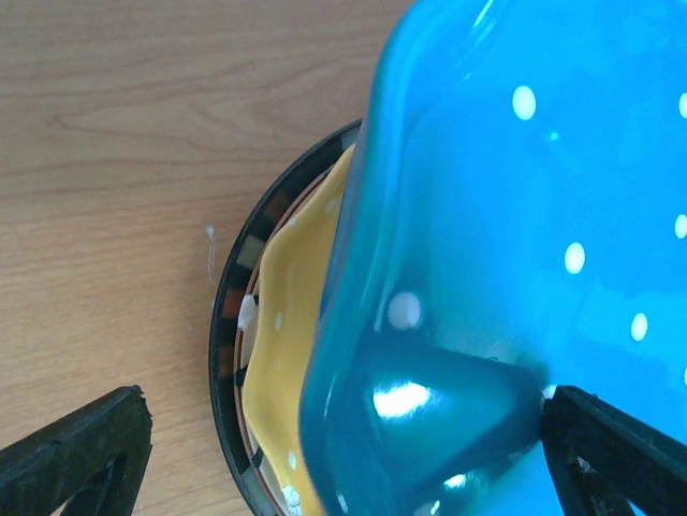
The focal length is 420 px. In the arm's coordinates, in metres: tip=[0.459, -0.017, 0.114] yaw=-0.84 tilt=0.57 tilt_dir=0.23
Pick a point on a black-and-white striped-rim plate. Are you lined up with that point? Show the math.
Black-and-white striped-rim plate: pixel (230, 311)
Spot straight below the gripper: (346, 413)
Offset right in the image ≈ -0.023 m
Offset up in the image ≈ 0.019 m
Image right, in the arm's axes = (cos(yaw), sin(yaw)) = (cos(-0.84), sin(-0.84)) = (0.667, -0.745)
Image up, in the arm's axes = (-sin(yaw), cos(yaw)) = (0.745, 0.667)
Move = offset right · image right + offset up · image up = -0.023 · (0.667, -0.745) + 0.019 · (0.745, 0.667) = (-0.001, 0.030) m
Goal = tip + move = (0.459, -0.017) + (-0.001, 0.030) = (0.458, 0.013) m
Distance to move = √((-0.001)² + 0.030²) = 0.030 m
Lined up (within 0.02 m)? 0.030 ≥ 0.02, so no
